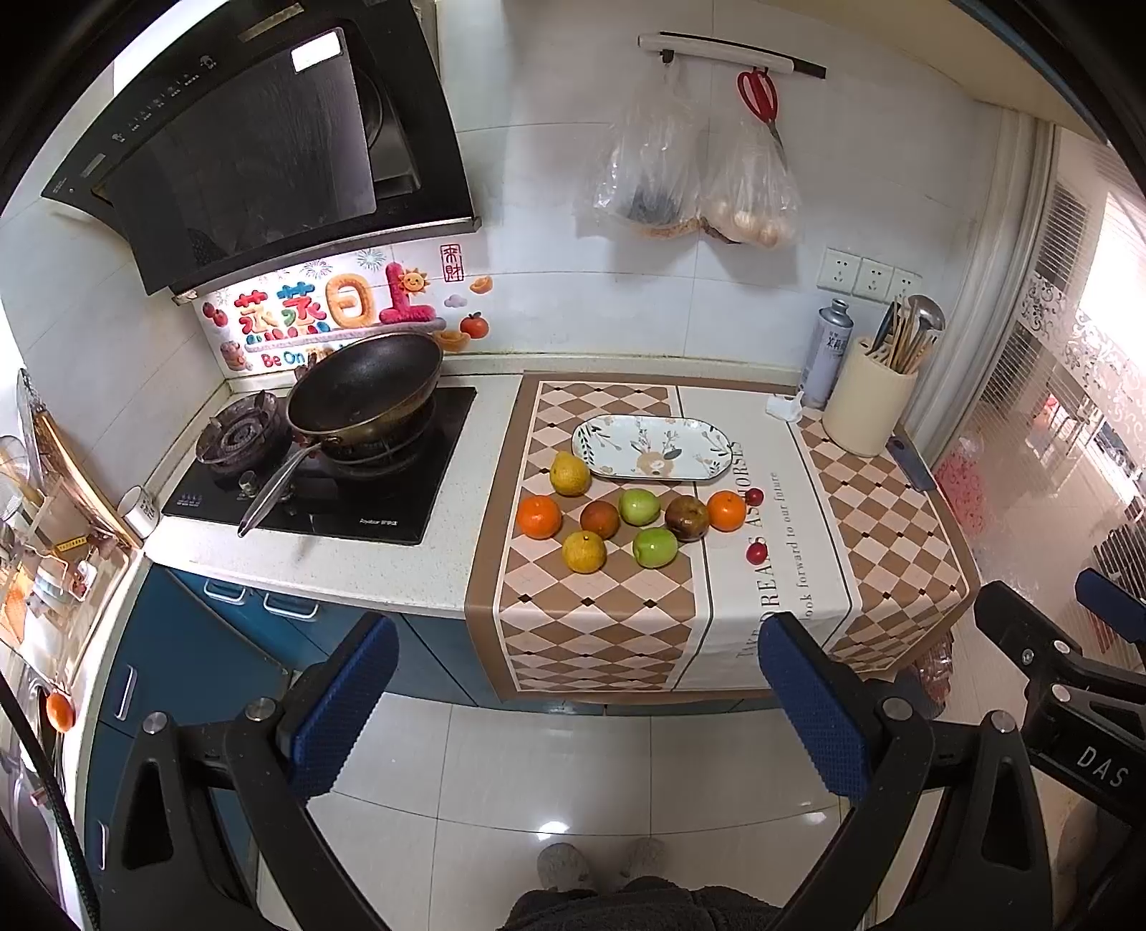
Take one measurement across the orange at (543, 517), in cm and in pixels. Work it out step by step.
Physical size ≈ 6.5 cm
Opposite edges: (516, 517), (561, 517)
Apparent size = 561 − 516 = 45 px
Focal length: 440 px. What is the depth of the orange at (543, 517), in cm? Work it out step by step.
Depth = focal length × physical size ÷ apparent size = 440 × 6.5 ÷ 45 = 63.6 cm
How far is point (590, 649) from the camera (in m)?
0.609
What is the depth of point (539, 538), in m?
0.640
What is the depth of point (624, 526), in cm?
65.4
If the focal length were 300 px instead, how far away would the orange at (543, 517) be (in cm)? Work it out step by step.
Depth = focal length × physical size ÷ apparent size = 300 × 6.5 ÷ 45 = 43.3 cm
